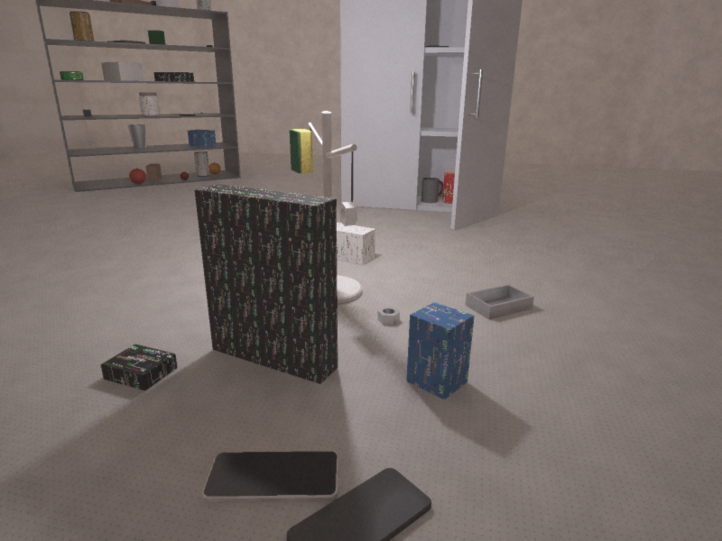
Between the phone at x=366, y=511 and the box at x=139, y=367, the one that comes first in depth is the phone.
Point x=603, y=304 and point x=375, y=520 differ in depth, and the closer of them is point x=375, y=520.
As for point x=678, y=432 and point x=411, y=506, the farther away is point x=678, y=432.
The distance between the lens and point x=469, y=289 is 44 inches.
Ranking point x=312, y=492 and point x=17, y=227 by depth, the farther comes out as point x=17, y=227.
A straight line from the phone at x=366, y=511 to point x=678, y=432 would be 18 inches long.
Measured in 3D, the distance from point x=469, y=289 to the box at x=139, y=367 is 28 inches.
